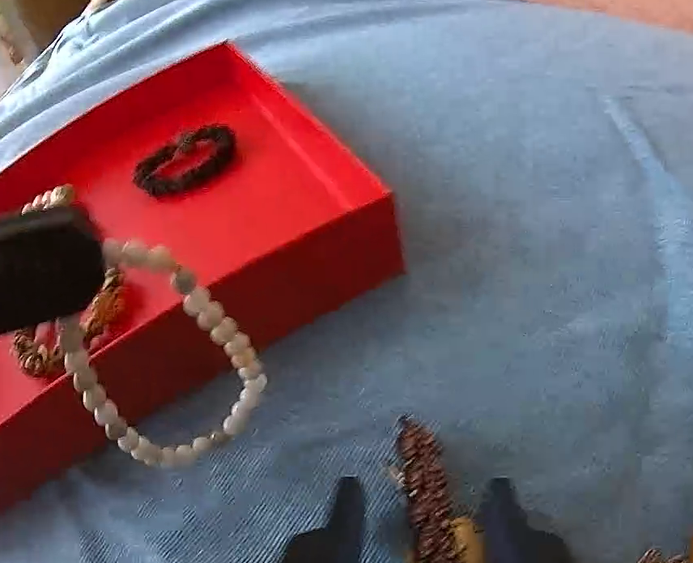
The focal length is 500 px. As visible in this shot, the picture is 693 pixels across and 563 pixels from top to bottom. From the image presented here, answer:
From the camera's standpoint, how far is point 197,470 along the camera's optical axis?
142 millimetres

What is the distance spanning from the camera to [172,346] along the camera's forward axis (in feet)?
0.49

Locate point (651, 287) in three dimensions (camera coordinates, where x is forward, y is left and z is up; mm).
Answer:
(146, -102, 1)

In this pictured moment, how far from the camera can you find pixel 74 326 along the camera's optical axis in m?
0.09

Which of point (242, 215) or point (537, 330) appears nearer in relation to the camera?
point (537, 330)

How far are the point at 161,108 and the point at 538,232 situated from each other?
26.6 centimetres

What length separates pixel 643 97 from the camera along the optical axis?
0.741 ft

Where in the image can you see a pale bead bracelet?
(235, 348)

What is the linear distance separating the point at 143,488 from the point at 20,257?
99mm

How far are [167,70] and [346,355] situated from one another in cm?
25.5

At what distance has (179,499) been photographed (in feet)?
0.45

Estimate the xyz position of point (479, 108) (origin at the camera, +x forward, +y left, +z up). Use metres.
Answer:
(0.242, -0.066, 0.092)

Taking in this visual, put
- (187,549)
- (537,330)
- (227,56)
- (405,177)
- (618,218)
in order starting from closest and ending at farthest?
(187,549) < (537,330) < (618,218) < (405,177) < (227,56)

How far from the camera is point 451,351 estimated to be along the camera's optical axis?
14.9 centimetres

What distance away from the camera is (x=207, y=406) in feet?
0.52

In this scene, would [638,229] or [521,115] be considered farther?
[521,115]

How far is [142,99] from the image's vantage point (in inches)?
12.06

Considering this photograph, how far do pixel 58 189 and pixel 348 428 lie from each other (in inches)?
9.67
